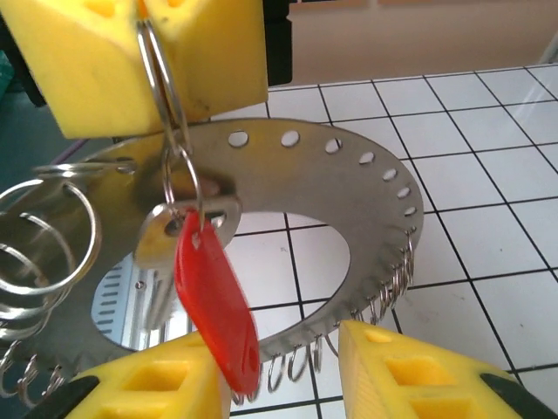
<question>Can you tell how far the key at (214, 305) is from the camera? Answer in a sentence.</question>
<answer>In this image, the depth of the key at (214, 305) is roughly 6.8 centimetres.</answer>
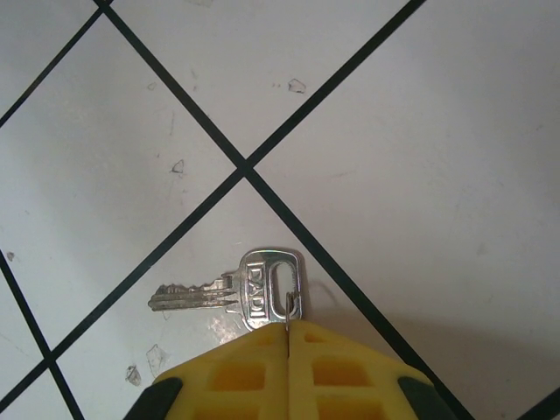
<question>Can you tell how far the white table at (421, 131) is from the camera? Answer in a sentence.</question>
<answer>In this image, the depth of the white table at (421, 131) is roughly 9.8 centimetres.</answer>
